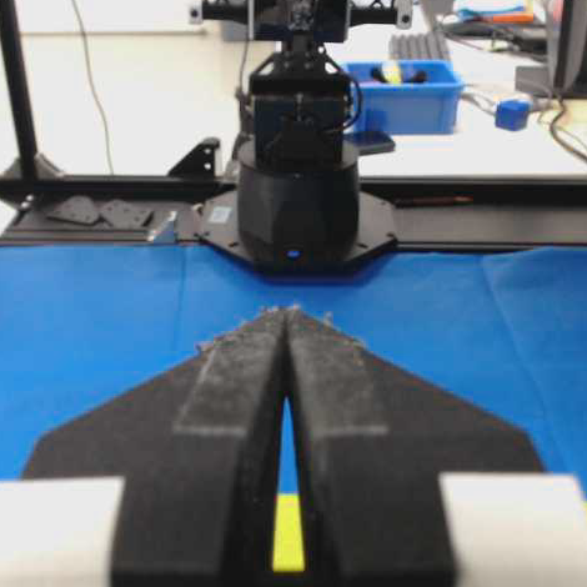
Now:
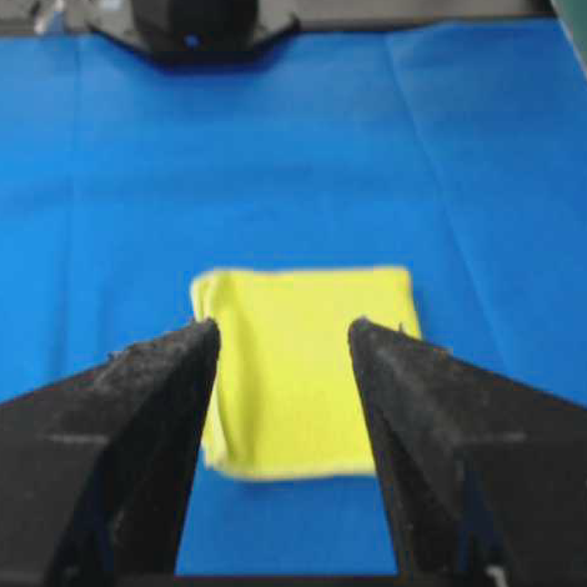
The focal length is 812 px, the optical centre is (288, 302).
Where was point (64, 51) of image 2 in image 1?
[171, 259]
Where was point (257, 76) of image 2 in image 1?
[355, 289]
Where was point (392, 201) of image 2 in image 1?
hidden
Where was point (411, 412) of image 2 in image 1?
on the gripper
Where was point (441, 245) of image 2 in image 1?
hidden
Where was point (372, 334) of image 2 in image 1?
on the gripper
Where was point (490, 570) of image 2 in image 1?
on the gripper
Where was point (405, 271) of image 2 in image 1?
hidden
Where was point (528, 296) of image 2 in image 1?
out of view
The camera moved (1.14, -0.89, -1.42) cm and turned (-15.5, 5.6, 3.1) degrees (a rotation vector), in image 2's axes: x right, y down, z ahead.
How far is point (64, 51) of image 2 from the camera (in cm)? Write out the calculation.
Same point in image 1: (171, 259)
Lens distortion: small
Corrected for the turn = (171, 259) rotated by (15.5, -5.6, -3.1) degrees = (71, 36)
Shift in y = 36 - 51 = -15 px
Pixels from centre = 36 - 302 = -266 px
Depth = (focal length * move down - pixels from centre * move ahead) / shift = (812 * (-0.89) - (-266) * (-1.42)) / (-15) = (-722.68 - 377.72) / (-15) = -1100.4 / (-15) = 73.4 cm
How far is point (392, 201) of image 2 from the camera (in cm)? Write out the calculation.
Same point in image 1: hidden, so can't triangulate
Estimated depth ~ 61.9 cm
